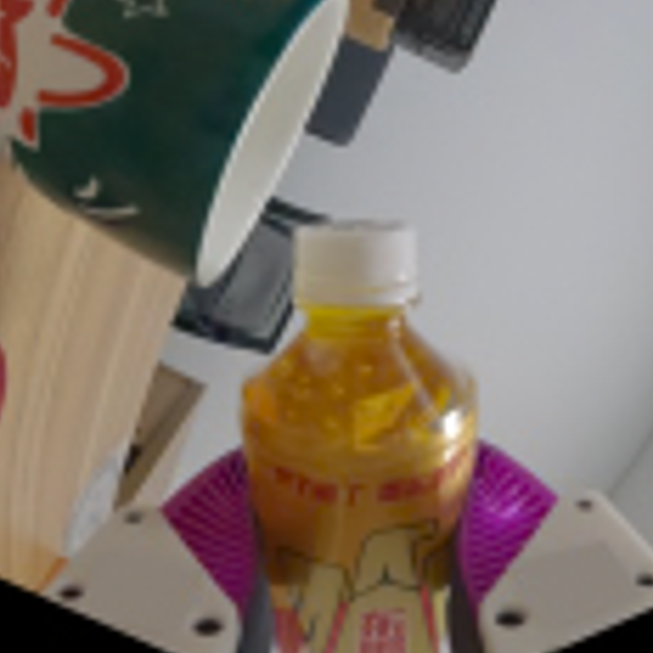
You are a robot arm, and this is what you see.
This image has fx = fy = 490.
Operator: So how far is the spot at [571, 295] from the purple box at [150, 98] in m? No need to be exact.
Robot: I can't find the purple box in this picture.
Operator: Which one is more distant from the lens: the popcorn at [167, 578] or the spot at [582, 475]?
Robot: I can't tell, because I don't see any popcorn.
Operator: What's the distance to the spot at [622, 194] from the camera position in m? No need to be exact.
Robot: 1.6 m.
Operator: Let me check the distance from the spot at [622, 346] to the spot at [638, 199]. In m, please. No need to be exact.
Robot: 0.6 m.
